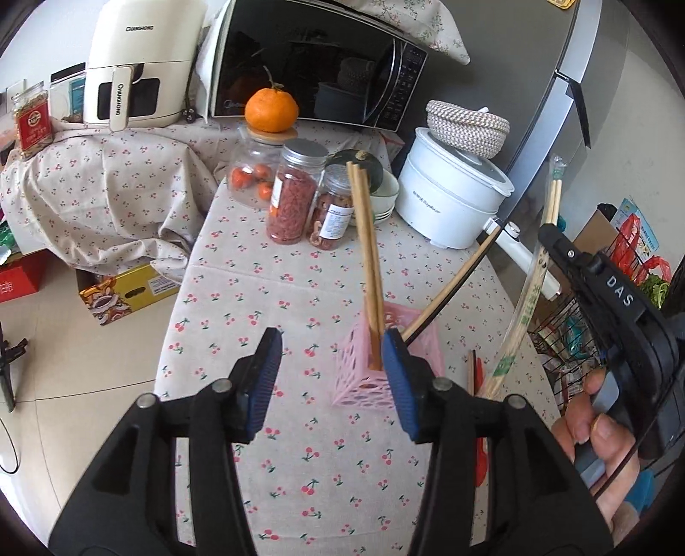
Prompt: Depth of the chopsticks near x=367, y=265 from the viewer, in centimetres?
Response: It's 19.6 centimetres away.

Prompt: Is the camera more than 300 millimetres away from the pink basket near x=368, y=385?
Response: No.

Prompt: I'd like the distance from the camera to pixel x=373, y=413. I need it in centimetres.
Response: Around 25.1 centimetres.

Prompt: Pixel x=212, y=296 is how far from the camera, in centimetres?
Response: The camera is 29.1 centimetres from pixel x=212, y=296.

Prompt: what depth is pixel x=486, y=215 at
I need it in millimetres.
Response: Its depth is about 432 millimetres.

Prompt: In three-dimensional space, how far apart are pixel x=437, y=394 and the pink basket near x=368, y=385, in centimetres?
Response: That's roughly 14.2 centimetres.

